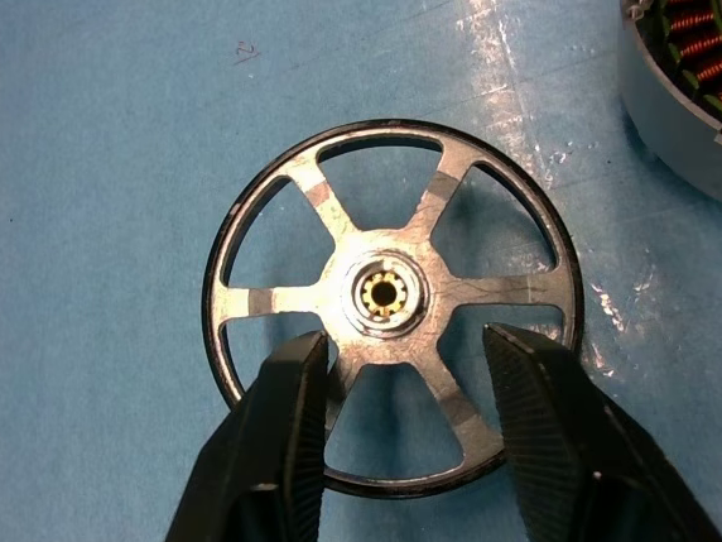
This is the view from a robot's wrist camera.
In three-dimensional space, how far apart are the spoked rotor at 386,300 and the spot at pixel 186,210?

Approx. 9.1 cm.

How much distance separates the camera from the spoked rotor at 386,300?

Approx. 10.7 cm.

Say the depth of the spot at pixel 58,532.

Approx. 15.4 cm.

At what distance from the camera does the spot at pixel 176,524 appear?

Approx. 6.0 cm.

Please tell me the depth of the spot at pixel 370,43 as seen from the camera.

Approx. 15.7 cm.

Of the spot at pixel 634,8 and the spot at pixel 186,210, is the latter farther from the camera? Yes or no?

Yes.

Guess how far the spot at pixel 689,343 is from the lens.

Approx. 10.7 cm.

